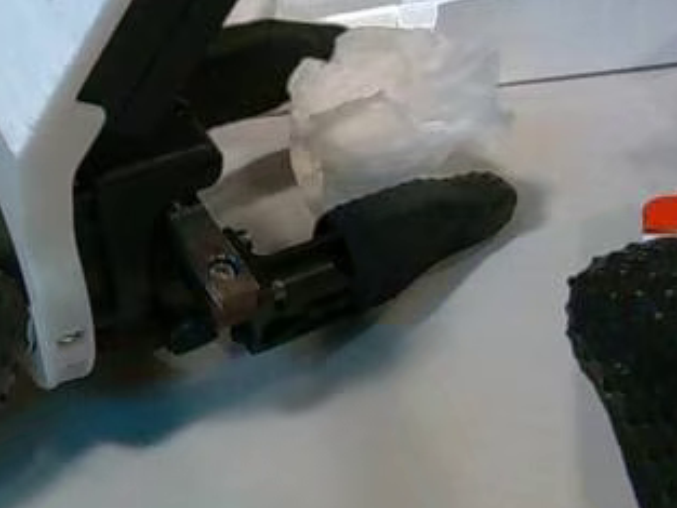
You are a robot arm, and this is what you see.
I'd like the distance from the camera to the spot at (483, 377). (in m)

Approximately 0.185m

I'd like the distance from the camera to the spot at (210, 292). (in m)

Approximately 0.164m

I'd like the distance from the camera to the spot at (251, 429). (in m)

Approximately 0.185m

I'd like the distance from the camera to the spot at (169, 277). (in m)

Approximately 0.178m

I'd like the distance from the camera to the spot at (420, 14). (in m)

Approximately 0.265m

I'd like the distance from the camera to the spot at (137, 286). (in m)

Approximately 0.175m

